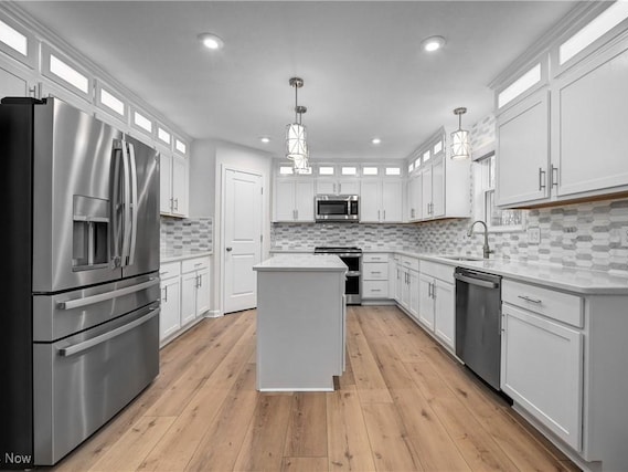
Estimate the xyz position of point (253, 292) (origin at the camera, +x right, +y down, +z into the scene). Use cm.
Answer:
(-92, 85, 512)

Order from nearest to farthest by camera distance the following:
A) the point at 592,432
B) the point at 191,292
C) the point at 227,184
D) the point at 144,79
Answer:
the point at 592,432 < the point at 144,79 < the point at 191,292 < the point at 227,184

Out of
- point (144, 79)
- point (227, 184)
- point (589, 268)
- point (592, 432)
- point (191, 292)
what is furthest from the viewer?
point (227, 184)

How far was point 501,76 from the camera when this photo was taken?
2.65m

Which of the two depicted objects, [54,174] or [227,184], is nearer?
[54,174]

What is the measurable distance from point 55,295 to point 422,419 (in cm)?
208

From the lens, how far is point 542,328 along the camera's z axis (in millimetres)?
1745

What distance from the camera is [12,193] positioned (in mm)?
1584

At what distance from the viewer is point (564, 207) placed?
2400mm

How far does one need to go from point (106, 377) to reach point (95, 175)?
3.70 ft

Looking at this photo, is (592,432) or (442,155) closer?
(592,432)

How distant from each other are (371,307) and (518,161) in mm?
3310

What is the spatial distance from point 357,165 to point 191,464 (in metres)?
4.79

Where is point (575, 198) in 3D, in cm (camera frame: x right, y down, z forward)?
(156, -22, 195)

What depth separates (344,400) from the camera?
88.5 inches

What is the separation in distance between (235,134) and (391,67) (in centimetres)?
246

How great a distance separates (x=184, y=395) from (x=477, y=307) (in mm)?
2193

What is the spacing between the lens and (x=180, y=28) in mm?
2191

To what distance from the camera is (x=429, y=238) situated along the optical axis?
17.0ft

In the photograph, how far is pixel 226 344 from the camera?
11.4 feet

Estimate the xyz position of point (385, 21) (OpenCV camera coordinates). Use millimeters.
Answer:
(448, -1333, 2074)

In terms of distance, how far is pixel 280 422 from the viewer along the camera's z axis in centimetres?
199

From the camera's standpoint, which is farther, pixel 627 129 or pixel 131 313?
pixel 131 313
